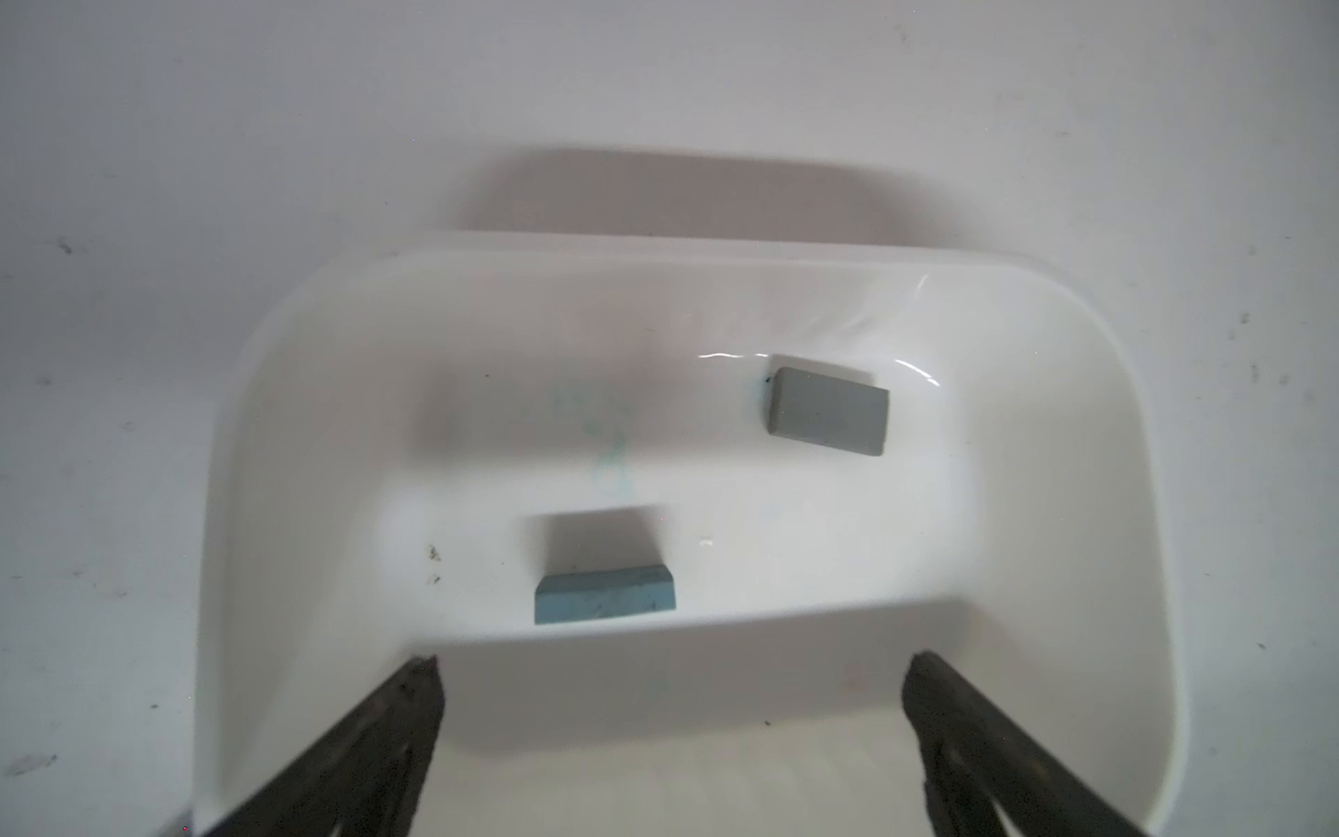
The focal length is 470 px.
In the frame, the blue eraser @ [607, 594] relative to the grey eraser @ [825, 411] is on the left.
The grey eraser @ [825, 411] is the target; the vertical direction the blue eraser @ [607, 594] needs to travel in the image is up.
